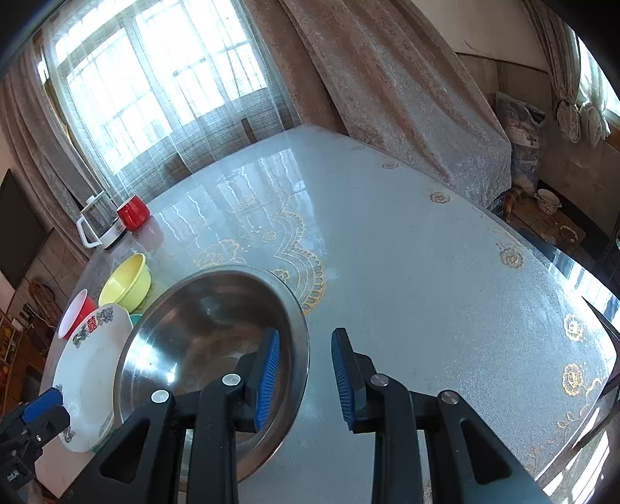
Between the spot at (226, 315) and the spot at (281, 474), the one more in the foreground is the spot at (281, 474).
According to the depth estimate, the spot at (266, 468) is 121 mm from the camera.
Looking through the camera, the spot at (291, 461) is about 122 mm away.
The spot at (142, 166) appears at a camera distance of 864 mm.
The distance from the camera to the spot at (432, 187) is 271 mm.
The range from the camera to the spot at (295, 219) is 310 mm.
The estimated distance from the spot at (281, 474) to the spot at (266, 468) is 12 mm.
